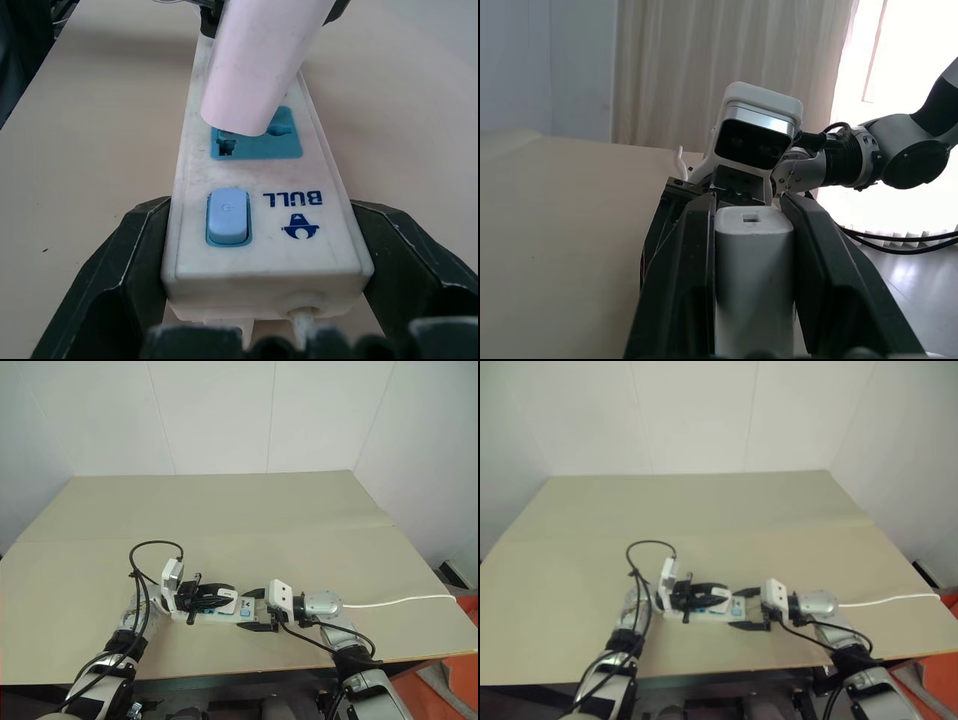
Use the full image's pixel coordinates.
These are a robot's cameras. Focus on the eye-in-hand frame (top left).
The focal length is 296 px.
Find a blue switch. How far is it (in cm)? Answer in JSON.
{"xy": [226, 217], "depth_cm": 8.0}
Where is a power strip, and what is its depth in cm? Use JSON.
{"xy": [261, 225], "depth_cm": 8.2}
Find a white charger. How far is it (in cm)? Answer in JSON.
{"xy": [258, 63], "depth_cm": 7.9}
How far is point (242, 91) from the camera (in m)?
0.087
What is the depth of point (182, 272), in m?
0.073
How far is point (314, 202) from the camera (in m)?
0.087
